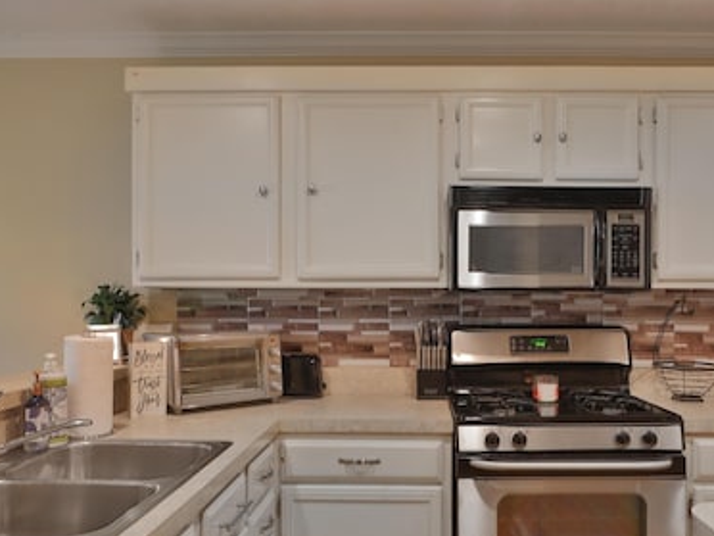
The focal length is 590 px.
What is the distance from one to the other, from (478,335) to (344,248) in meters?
0.65

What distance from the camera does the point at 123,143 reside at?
2798 millimetres

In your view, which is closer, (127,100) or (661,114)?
(661,114)

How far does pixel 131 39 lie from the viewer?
2767 millimetres

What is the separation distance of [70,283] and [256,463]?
4.89 ft

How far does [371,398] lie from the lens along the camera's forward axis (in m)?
2.42

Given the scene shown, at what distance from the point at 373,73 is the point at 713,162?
1.34m

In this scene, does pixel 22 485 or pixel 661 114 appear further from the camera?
pixel 661 114

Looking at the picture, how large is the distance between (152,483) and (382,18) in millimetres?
1959

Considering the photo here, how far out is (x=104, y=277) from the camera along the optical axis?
2.75 metres

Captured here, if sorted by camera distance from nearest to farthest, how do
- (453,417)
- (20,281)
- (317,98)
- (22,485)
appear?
(22,485) → (453,417) → (317,98) → (20,281)

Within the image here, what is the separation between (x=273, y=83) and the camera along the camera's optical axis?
2.35 metres

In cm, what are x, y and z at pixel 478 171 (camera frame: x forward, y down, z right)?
(225, -36, 47)

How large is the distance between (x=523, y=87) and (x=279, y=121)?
933 mm

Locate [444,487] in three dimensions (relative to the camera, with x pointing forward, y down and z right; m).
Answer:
(1.93, 0.74, 0.30)

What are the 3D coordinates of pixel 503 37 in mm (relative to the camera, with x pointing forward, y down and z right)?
(2570, -979, 638)

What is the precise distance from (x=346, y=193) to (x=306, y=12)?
756 mm

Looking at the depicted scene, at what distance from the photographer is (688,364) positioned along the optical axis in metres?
2.34

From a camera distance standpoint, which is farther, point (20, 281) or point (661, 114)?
point (20, 281)

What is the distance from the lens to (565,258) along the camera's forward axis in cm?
219

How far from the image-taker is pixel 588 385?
7.67 feet

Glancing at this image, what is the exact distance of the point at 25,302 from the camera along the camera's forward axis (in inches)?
110

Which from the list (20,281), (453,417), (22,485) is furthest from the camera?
(20,281)
